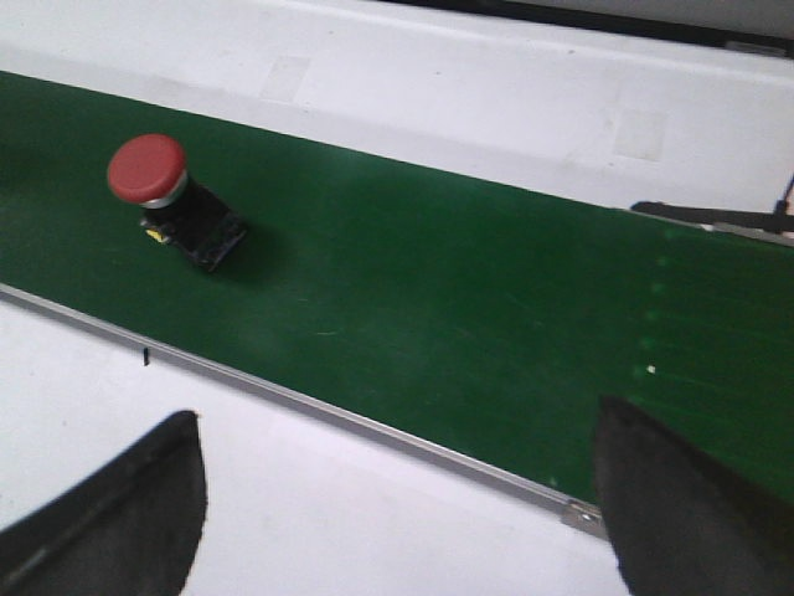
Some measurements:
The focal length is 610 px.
If a hook dragged the red-capped button at (147, 167) horizontally until it reached the nearer side edge of the picture, would it move right or left?
Left
Which vertical edge of the frame is not the closest one to the red-capped button at (147, 167), left or right?
Right
